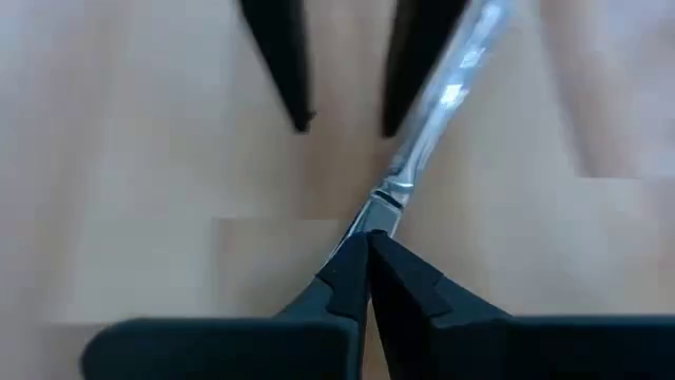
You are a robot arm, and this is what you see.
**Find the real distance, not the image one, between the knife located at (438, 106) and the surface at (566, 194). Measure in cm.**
5.0

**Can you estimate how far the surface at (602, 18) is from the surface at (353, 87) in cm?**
10.7

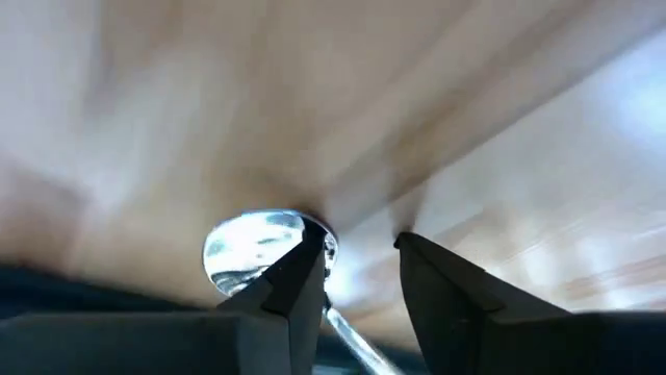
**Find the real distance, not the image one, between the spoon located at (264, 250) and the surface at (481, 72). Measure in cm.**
7.7

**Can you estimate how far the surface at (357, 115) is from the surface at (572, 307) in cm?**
16.7

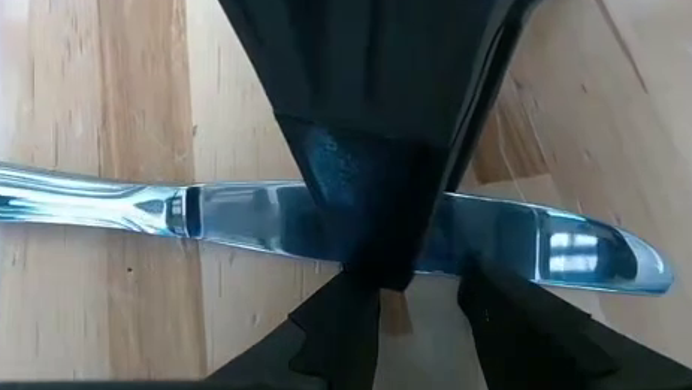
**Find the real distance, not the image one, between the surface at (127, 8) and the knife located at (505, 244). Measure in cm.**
11.8

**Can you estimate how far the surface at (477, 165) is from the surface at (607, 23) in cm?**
5.5

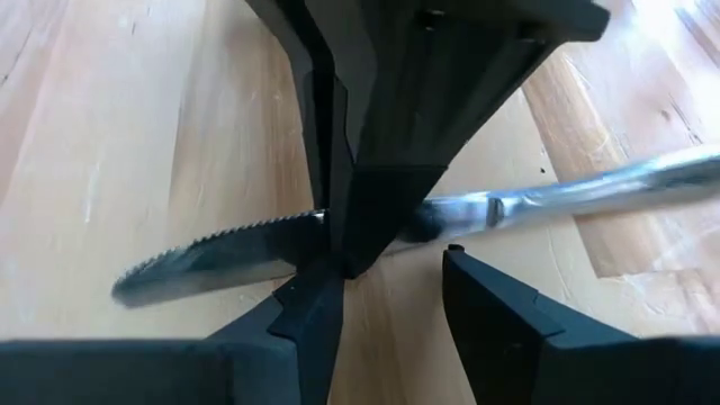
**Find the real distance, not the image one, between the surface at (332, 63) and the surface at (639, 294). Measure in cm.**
11.2

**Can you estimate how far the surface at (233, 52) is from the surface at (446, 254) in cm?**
12.4

